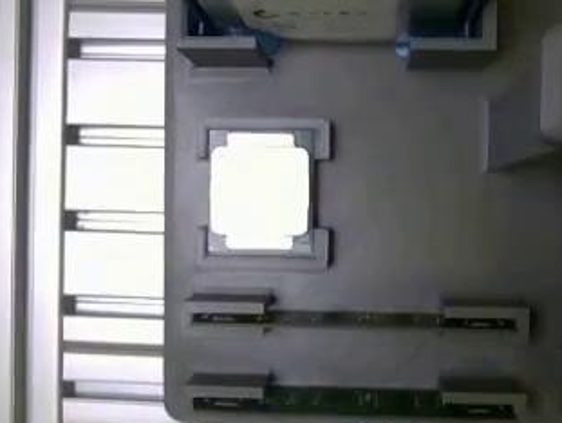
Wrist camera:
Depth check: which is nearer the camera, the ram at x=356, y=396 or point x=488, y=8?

point x=488, y=8

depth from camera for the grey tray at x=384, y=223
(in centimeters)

31.2 cm

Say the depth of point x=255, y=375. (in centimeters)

31.6 cm

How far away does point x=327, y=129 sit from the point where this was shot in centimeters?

30.5 cm

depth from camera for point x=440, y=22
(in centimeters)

27.9 cm

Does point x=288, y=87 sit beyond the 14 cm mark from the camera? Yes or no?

yes

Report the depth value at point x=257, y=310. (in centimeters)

29.7 cm

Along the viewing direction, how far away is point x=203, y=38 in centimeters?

28.5 cm

